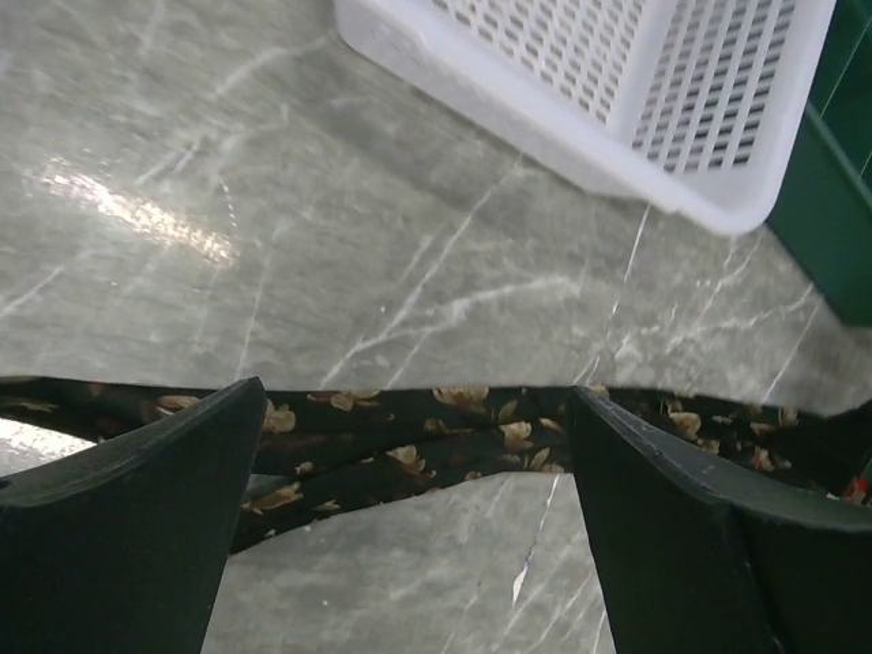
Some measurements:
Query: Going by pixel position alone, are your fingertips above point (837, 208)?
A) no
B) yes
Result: A) no
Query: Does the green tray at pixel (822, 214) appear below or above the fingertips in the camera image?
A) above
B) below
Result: A) above
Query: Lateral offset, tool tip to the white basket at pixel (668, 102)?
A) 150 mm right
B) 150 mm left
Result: A) 150 mm right
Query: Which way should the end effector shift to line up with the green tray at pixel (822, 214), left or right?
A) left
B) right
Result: B) right
